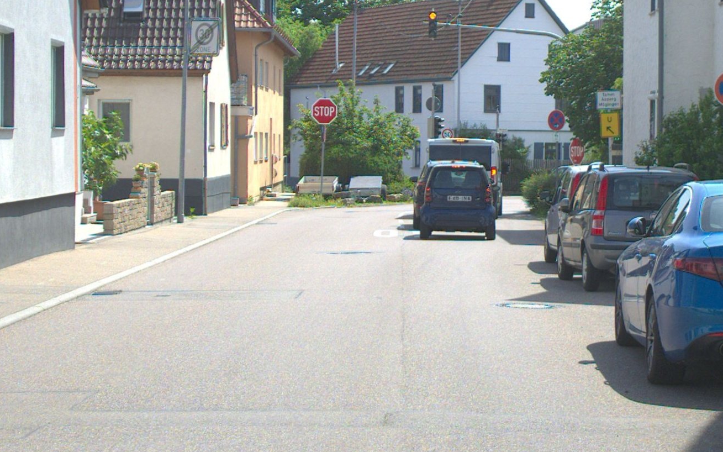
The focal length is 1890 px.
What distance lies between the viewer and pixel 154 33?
51804 mm

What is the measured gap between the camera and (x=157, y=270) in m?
26.9

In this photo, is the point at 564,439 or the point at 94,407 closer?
the point at 564,439

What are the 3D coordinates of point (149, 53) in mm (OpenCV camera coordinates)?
(-5735, -4658, 51274)

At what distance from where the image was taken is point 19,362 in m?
14.8

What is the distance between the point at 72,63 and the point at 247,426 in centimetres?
1910

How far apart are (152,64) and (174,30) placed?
1492 millimetres

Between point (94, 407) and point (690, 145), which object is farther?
point (690, 145)

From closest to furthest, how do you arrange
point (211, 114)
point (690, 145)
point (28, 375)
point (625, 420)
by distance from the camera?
point (625, 420) < point (28, 375) < point (690, 145) < point (211, 114)

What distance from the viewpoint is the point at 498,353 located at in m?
15.5

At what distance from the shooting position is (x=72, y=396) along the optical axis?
12676mm

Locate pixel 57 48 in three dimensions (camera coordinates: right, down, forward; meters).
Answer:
(-4.42, -2.57, 27.47)

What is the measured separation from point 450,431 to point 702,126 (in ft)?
89.8

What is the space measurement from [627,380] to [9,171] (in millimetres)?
12616

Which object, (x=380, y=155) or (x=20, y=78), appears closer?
(x=20, y=78)

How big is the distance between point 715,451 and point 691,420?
119 centimetres

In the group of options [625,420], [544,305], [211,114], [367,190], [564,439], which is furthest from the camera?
[367,190]

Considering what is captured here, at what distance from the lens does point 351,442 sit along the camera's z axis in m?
10.4

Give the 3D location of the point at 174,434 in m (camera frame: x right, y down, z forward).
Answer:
(-1.08, 1.19, 10.93)

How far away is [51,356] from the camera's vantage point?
1528 centimetres

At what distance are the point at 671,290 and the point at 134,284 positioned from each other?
12.6 meters

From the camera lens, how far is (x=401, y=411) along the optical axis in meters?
11.7

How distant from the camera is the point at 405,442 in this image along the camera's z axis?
413 inches
